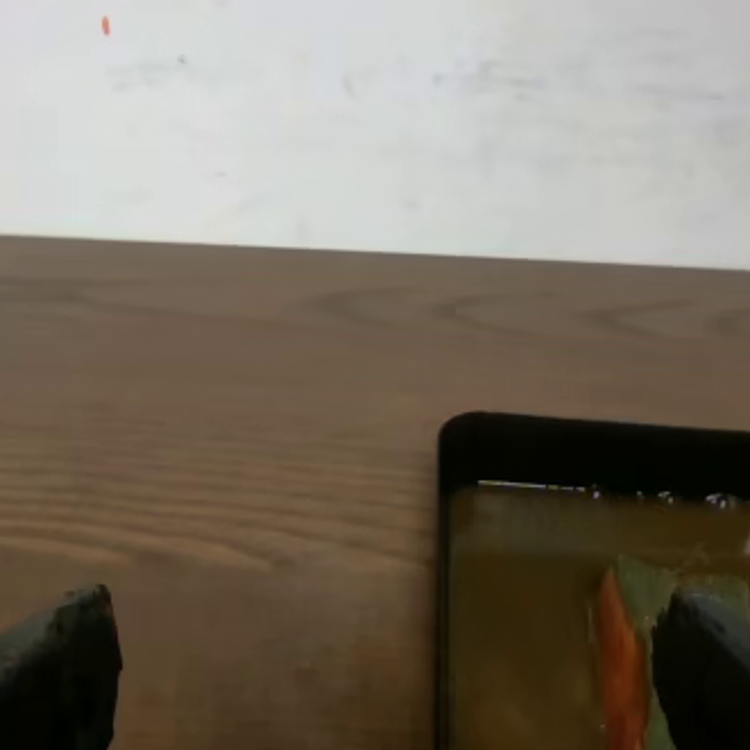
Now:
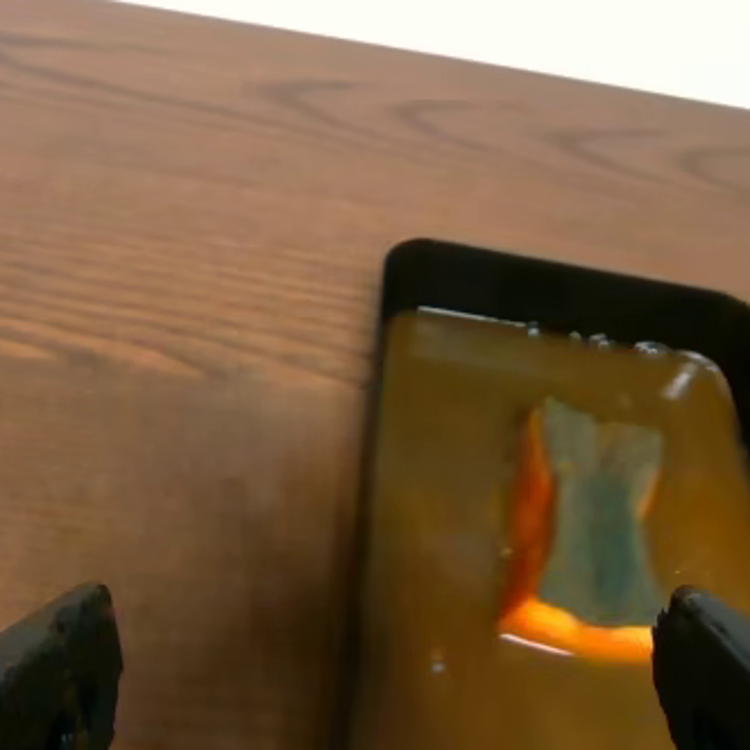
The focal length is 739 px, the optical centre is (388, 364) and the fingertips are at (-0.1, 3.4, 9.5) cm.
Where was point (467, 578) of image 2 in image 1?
out of view
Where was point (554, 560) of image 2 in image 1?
[653, 727]
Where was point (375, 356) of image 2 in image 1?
[437, 533]
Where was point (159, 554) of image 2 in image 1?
out of view
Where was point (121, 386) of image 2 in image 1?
[189, 581]
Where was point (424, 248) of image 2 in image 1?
[477, 421]
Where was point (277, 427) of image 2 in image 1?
[346, 611]
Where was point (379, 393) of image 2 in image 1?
[446, 567]
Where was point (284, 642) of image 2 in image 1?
out of view
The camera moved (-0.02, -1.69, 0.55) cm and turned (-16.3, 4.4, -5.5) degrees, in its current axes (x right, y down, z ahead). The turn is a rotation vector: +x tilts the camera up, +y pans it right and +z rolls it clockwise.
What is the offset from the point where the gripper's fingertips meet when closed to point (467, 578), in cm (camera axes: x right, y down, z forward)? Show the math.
Match in image 1: out of view, so can't triangulate
Depth by eye ≈ 27.5 cm
Right of the camera = (x - centre x) · depth / focal length = (467 - 388) · 27.5 / 739 = 2.9 cm
Down from the camera = (y - centre y) · depth / focal length = (578 - 364) · 27.5 / 739 = 8.0 cm
Offset = (right, down, depth) - fingertips = (2.9, 8.0, 27.5) - (-0.1, 3.4, 9.5) = (3.0, 4.6, 18.0) cm
Between the fingers? no
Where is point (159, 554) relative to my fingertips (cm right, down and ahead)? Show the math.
Match in image 1: out of view, so can't triangulate
Depth by eye ≈ 26.3 cm
Right of the camera = (x - centre x) · depth / focal length = (159 - 388) · 26.3 / 739 = -8.1 cm
Down from the camera = (y - centre y) · depth / focal length = (554 - 364) · 26.3 / 739 = 6.8 cm
Offset = (right, down, depth) - fingertips = (-8.1, 6.8, 26.3) - (-0.1, 3.4, 9.5) = (-8.0, 3.4, 16.8) cm
Between the fingers? no
